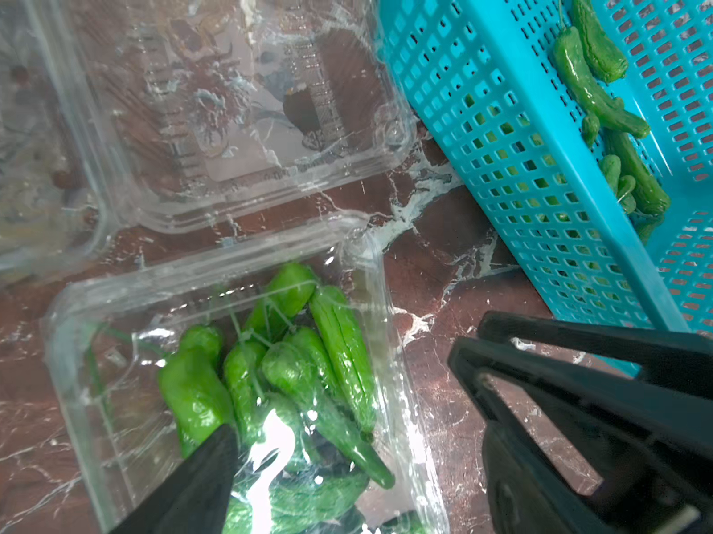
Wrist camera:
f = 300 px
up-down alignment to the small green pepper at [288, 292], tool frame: Up: 5 mm
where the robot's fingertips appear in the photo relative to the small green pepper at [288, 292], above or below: Below
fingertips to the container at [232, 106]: 181 mm
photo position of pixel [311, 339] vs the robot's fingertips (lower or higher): Higher
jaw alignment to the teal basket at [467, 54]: Right: 51 mm, then up: 107 mm
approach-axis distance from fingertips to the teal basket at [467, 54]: 103 mm
